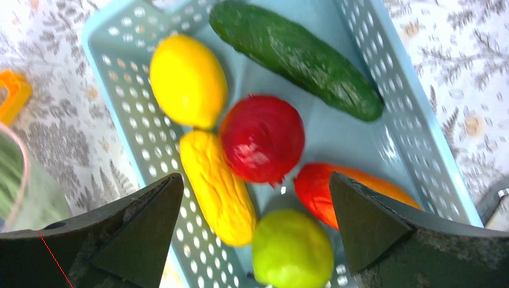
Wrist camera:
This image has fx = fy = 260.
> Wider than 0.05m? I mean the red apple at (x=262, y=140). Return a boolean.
true
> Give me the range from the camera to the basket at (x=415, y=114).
0.164m
